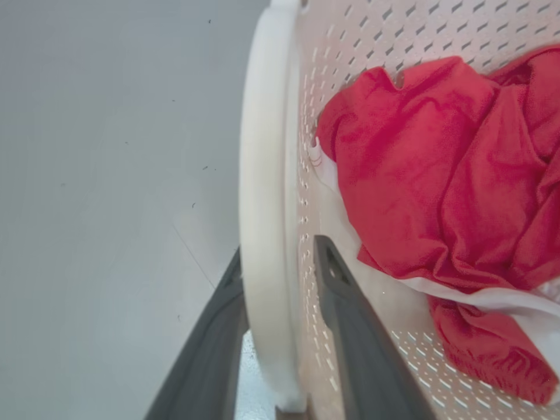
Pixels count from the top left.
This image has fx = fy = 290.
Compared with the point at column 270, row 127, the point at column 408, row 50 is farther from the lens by 10.7 centimeters.
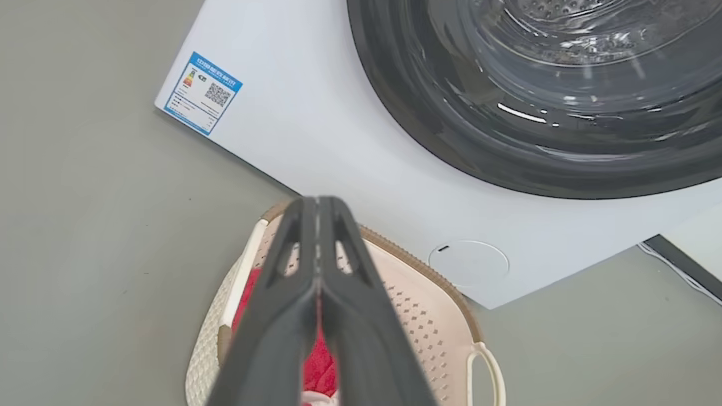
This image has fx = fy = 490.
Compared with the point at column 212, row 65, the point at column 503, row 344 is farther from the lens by 27.5 centimeters.
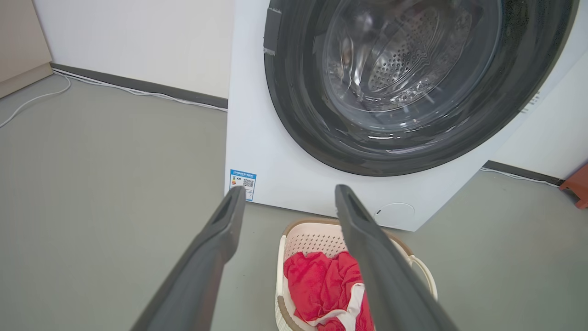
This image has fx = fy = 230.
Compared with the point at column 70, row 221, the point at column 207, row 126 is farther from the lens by 41.8 centimeters.
